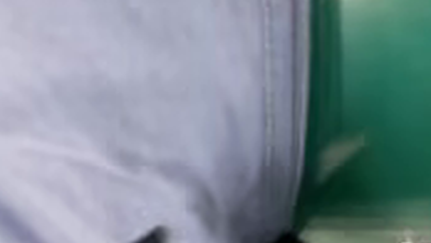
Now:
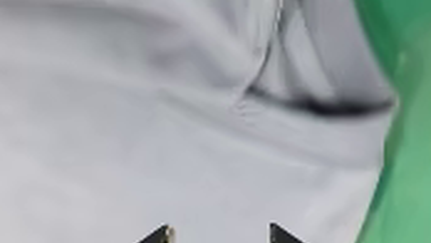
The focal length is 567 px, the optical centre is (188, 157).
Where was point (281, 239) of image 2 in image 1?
on the gripper
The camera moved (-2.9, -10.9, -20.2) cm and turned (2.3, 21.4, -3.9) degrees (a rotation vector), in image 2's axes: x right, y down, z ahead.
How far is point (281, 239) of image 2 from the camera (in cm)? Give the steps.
Match in image 1: it moves with the camera, so can't triangulate
Depth ≈ 15.2 cm
